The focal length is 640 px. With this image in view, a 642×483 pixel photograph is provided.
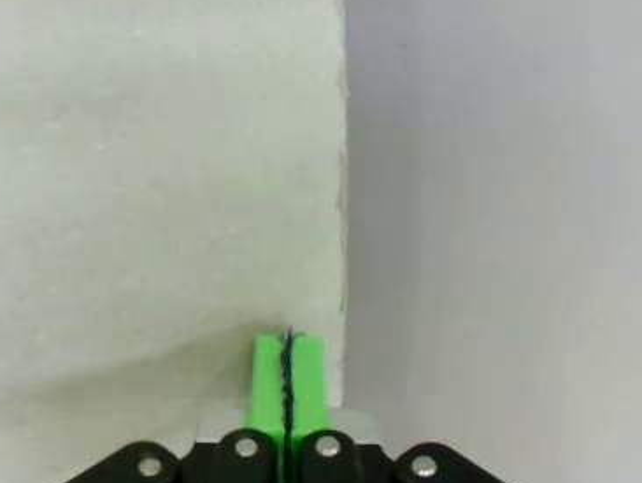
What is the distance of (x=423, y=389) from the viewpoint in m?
0.262

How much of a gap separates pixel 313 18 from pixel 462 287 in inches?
5.88

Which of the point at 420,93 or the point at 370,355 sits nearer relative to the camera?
the point at 420,93

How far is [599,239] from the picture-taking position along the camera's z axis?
0.254 meters

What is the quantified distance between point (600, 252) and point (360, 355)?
0.114 meters

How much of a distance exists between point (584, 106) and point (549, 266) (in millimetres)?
67

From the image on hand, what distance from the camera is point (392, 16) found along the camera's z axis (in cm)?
20.1

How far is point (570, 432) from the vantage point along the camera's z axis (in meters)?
0.296

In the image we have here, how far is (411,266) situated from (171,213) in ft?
0.423

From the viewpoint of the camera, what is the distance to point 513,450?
11.44 inches

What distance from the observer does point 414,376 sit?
0.258 metres

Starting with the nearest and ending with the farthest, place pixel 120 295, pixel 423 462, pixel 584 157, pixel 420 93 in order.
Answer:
pixel 423 462
pixel 120 295
pixel 420 93
pixel 584 157

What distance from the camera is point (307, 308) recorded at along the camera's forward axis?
15.1 centimetres

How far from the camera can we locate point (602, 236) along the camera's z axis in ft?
0.832

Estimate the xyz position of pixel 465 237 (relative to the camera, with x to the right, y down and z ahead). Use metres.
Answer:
(0.056, -0.001, 0.238)

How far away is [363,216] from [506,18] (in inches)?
3.50

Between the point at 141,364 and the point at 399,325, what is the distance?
0.130 m

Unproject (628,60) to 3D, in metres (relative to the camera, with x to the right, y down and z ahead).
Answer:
(0.127, -0.070, 0.226)

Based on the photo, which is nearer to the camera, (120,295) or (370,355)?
(120,295)

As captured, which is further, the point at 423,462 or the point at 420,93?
the point at 420,93

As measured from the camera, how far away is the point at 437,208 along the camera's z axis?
0.757 ft

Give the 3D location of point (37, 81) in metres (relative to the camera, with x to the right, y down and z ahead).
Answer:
(-0.053, -0.030, 0.107)

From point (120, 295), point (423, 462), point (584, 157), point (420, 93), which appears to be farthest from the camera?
point (584, 157)
